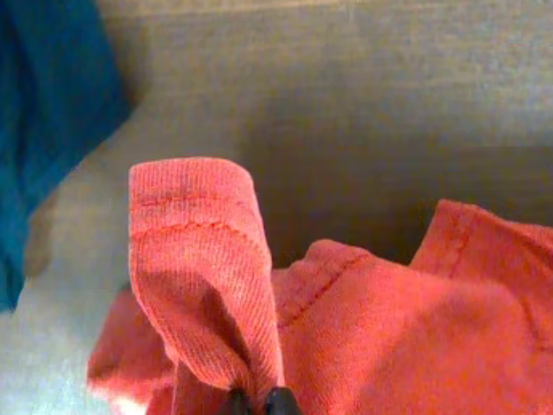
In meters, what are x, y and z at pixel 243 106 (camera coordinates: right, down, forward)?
(-0.014, -0.042, 0.223)

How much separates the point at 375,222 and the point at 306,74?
0.07 metres

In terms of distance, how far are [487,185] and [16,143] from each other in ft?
0.64

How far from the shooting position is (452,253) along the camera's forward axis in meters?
0.22

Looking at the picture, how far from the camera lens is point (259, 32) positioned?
21.8cm

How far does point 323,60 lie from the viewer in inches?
8.65

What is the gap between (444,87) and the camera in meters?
0.22

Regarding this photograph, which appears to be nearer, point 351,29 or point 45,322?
point 351,29

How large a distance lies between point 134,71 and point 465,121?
14.1 cm

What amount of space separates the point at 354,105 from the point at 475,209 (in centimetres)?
6.6

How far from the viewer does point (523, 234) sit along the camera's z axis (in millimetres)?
205

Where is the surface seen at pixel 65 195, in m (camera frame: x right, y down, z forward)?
(-0.093, -0.005, 0.229)

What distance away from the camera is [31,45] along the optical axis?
19.8cm

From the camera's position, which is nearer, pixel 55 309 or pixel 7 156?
pixel 7 156

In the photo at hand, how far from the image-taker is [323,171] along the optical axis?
228 millimetres

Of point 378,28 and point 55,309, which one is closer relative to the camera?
point 378,28

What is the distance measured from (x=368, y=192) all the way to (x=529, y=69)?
3.26 inches

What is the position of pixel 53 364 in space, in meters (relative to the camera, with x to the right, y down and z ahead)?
(-0.106, 0.075, 0.242)

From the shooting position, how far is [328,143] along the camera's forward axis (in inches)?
8.89

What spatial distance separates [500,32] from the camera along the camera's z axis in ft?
0.72
